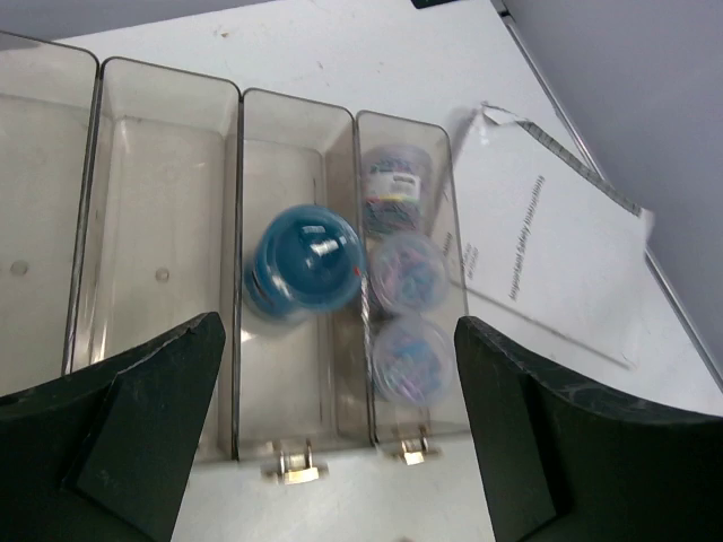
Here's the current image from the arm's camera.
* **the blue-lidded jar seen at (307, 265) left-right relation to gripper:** left
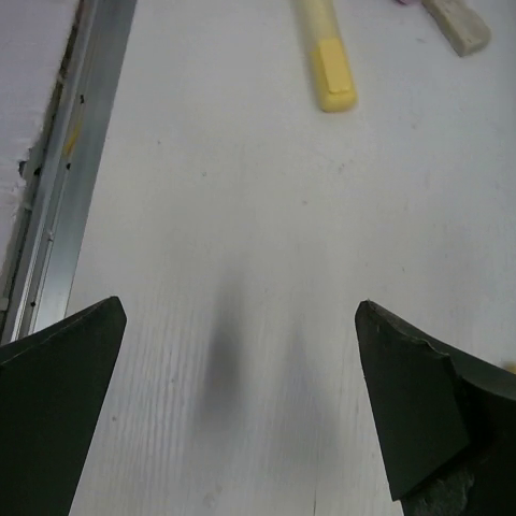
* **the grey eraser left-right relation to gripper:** right
